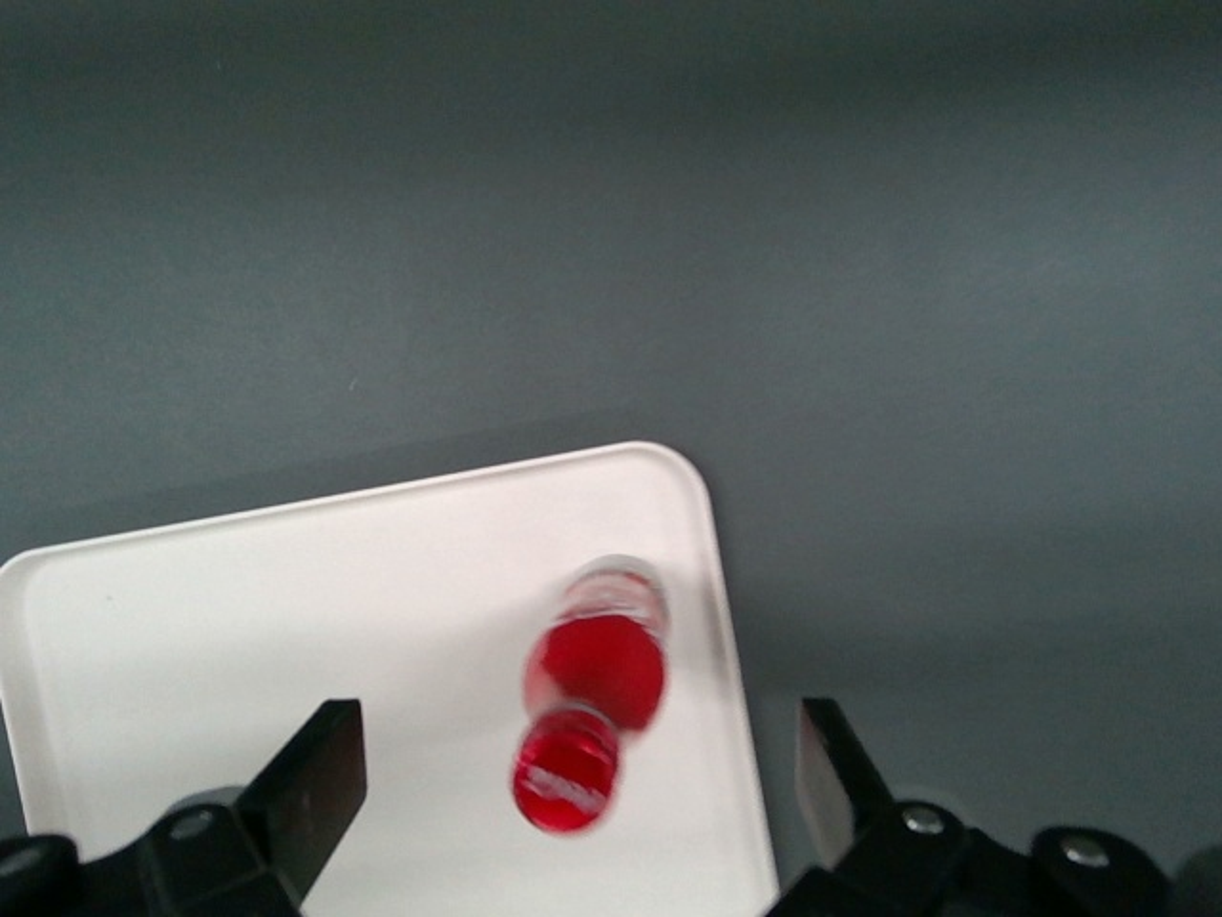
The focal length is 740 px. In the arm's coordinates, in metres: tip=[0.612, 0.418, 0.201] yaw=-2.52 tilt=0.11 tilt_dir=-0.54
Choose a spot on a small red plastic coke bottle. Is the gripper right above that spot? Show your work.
Small red plastic coke bottle: pixel (596, 667)
Where the gripper would land: (622, 557)
Gap right in the picture ≈ -0.002 m
Gap up in the picture ≈ -0.017 m
Picture right, in the arm's axes = (cos(yaw), sin(yaw)) = (cos(-2.52), sin(-2.52)) = (-0.813, -0.582)
Picture up, in the arm's axes = (-sin(yaw), cos(yaw)) = (0.582, -0.813)
Move = gap right · picture right + gap up · picture up = -0.002 · (-0.813, -0.582) + (-0.017) · (0.582, -0.813) = (-0.008, 0.015) m
Goal = tip + move = (0.612, 0.418) + (-0.008, 0.015) = (0.604, 0.433) m
Distance to move = √((-0.008)² + 0.015²) = 0.017 m
Lined up (within 0.02 m)? 0.017 < 0.02, so yes
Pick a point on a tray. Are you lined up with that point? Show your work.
Tray: pixel (172, 650)
Where the gripper would land: (622, 557)
Gap right in the picture ≈ -0.233 m
Gap up in the picture ≈ -0.047 m
Picture right, in the arm's axes = (cos(yaw), sin(yaw)) = (cos(-2.52), sin(-2.52)) = (-0.813, -0.582)
Picture up, in the arm's axes = (-sin(yaw), cos(yaw)) = (0.582, -0.813)
Move = gap right · picture right + gap up · picture up = -0.233 · (-0.813, -0.582) + (-0.047) · (0.582, -0.813) = (0.162, 0.174) m
Goal = tip + move = (0.612, 0.418) + (0.162, 0.174) = (0.774, 0.592) m
Distance to move = √(0.162² + 0.174²) = 0.238 m
Lined up (within 0.02 m)? 0.238 ≥ 0.02, so no
